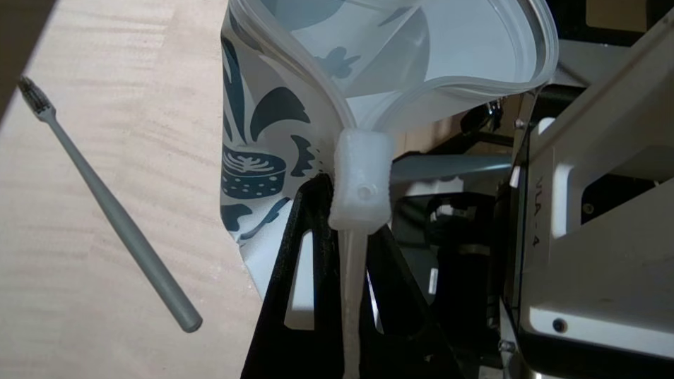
How do the surface at (610, 326) and the surface at (34, 19) compare, which is closer to the camera?
Answer:
the surface at (34, 19)
how far apart the surface at (648, 192) and the surface at (53, 373)
Answer in metres.
Answer:
0.328 m
What is the distance between the camera and the surface at (648, 192)? Answer in metres.
Answer:
0.265 m
quick q: the surface at (46, 23) under 0.12 m from the cam? True or false?
Answer:
false
Camera-to-surface at (76, 4) range? Answer in metres.
Answer:
0.287 m
Report the depth value at the surface at (74, 264). Answer in metres.
Answer:
0.232 m
Any idea how far the surface at (34, 19) is from the surface at (610, 326)? Answer in metres.
Answer:
0.481 m
What depth would a depth sensor at the camera report for the surface at (53, 373)? Answer in metres.
Answer:
0.212 m
